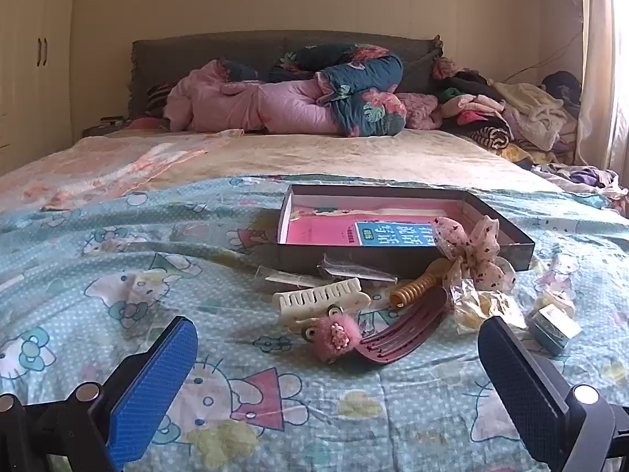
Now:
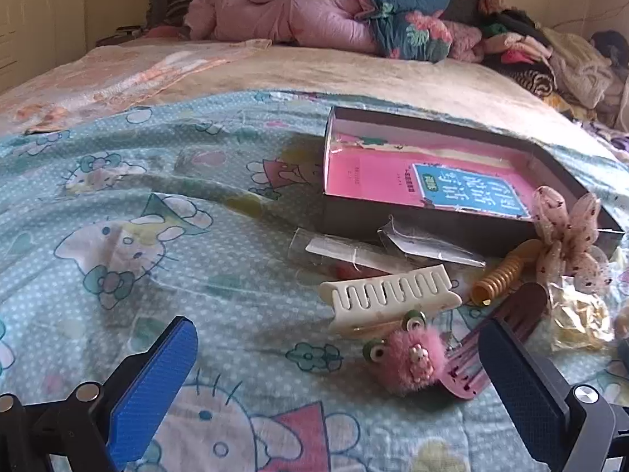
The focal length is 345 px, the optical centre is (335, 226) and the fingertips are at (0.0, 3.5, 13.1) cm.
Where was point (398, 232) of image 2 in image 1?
[330, 263]
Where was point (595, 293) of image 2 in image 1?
[499, 290]
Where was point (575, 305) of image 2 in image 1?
[477, 300]
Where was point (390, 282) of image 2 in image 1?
[318, 290]
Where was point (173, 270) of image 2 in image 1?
[176, 299]
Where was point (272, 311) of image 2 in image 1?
[244, 319]
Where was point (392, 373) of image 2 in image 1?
[321, 344]
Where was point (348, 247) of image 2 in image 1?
[294, 276]
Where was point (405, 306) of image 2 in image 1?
[328, 303]
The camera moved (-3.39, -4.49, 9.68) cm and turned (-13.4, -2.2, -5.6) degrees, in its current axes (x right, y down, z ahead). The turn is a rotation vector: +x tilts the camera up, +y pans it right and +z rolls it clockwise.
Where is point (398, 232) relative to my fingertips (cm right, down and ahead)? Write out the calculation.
In image 1: (330, 263)
Lens distortion: small
Without the rotation = (330, 263) rotated by (13.4, 2.2, 5.6) degrees = (344, 182)
Disparity in x = 344 - 398 = -54 px
Pixels from centre = 344 - 335 = 9 px
Depth = (focal length × move right - pixels from centre × move ahead) / disparity = (345 × (-3.39) - 9 × 9.68) / (-54) = (-1169.55 - 87.12) / (-54) = -1256.67 / (-54) = 23.3 cm
Right of the camera = (x - centre x) × depth / focal length = (398 - 335) × 23.3 / 345 = 4.3 cm
Down from the camera = (y - centre y) × depth / focal length = (232 - 226) × 23.3 / 345 = 0.4 cm
Offset = (right, down, depth) - fingertips = (4.3, 0.4, 23.3) - (0.0, 3.5, 13.1) = (4.3, -3.1, 10.2) cm
Between the fingers? no
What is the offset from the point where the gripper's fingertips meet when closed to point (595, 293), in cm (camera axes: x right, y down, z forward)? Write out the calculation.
In image 1: (499, 290)
Lens distortion: too large to triangulate
Depth ≈ 20.9 cm
Right of the camera ≈ 20.4 cm
Down from the camera ≈ 5.2 cm
Offset = (right, down, depth) - fingertips = (20.4, 5.2, 20.9) - (0.0, 3.5, 13.1) = (20.4, 1.7, 7.8) cm
Between the fingers? no
